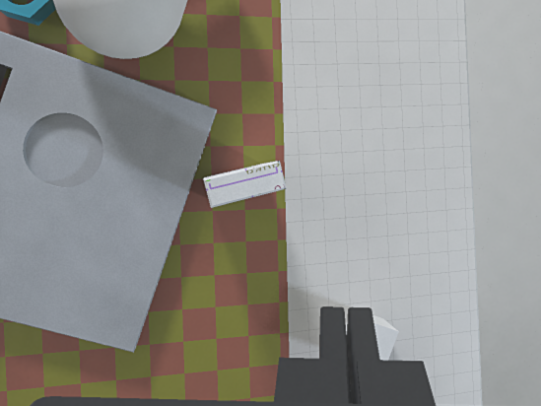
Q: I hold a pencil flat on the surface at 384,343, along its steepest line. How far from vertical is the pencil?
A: about 90 degrees
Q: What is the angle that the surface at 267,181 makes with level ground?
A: about 0 degrees
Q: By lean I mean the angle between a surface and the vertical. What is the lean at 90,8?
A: about 55 degrees
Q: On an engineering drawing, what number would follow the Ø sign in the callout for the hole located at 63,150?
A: about 1.5 inches
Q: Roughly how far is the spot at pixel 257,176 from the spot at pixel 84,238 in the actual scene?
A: about 4.2 inches
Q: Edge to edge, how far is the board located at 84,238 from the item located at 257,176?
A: about 0.2 inches
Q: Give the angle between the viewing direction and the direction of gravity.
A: about 7 degrees
